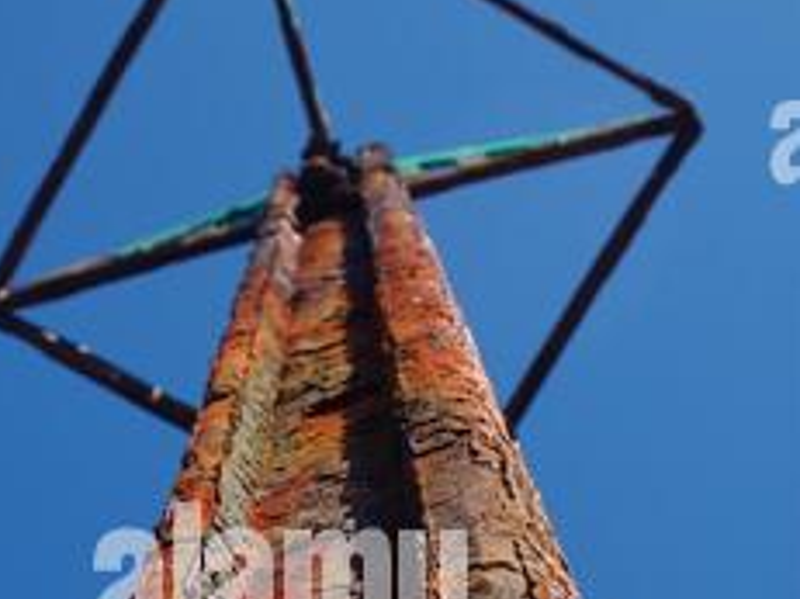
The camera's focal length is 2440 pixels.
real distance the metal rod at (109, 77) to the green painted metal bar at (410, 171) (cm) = 37
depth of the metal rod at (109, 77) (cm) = 288
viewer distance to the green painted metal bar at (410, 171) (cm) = 291
